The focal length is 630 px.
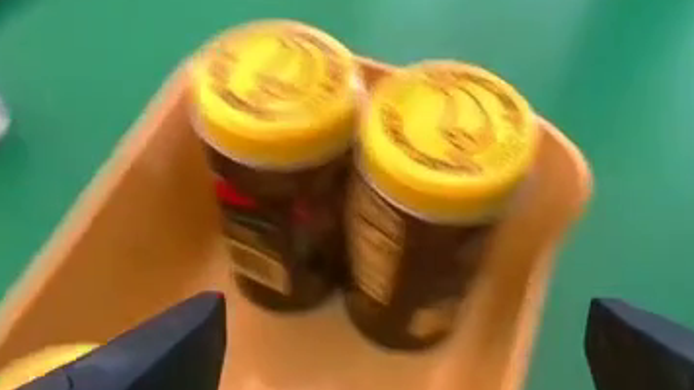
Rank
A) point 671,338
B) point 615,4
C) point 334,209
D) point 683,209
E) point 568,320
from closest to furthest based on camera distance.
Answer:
point 671,338 → point 334,209 → point 568,320 → point 683,209 → point 615,4

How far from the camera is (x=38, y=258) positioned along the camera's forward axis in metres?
0.26

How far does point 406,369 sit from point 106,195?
0.414 ft

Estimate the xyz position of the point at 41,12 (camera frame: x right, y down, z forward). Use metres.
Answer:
(-0.171, -0.102, 0.356)

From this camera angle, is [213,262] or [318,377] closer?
[318,377]

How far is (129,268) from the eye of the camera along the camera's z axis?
210 millimetres

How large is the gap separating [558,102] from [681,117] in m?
0.07

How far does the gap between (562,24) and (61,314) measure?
31.5 cm

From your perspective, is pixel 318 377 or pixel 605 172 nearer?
pixel 318 377

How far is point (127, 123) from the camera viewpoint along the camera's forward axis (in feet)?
1.02

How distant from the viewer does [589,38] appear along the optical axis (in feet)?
1.20

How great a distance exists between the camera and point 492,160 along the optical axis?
0.539 ft

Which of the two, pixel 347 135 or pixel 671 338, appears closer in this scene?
pixel 671 338

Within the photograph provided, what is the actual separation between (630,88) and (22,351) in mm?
314

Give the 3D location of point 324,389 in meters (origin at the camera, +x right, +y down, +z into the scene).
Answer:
(-0.008, 0.073, 0.233)

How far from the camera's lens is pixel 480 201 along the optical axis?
6.55 inches

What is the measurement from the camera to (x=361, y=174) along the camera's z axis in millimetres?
180

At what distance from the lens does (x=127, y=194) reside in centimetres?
19.8

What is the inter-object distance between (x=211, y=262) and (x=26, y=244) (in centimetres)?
8.1

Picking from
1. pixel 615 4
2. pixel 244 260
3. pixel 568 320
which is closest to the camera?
pixel 244 260

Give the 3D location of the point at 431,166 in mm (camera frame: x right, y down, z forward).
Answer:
(22, -7, 164)

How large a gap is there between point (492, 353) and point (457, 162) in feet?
0.33

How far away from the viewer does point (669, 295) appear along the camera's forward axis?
10.55 inches
